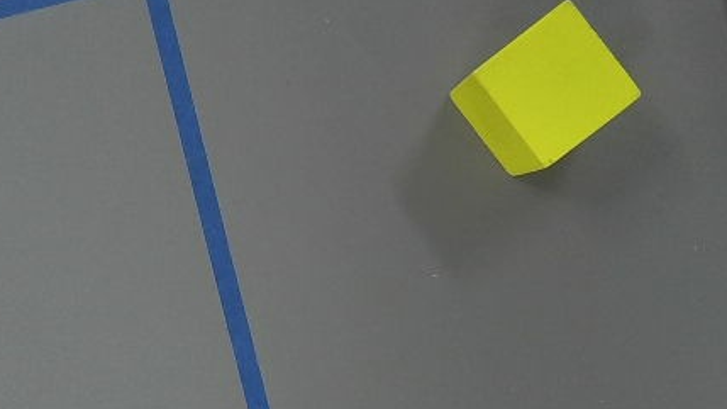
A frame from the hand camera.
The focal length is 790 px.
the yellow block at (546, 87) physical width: 6.5 cm.
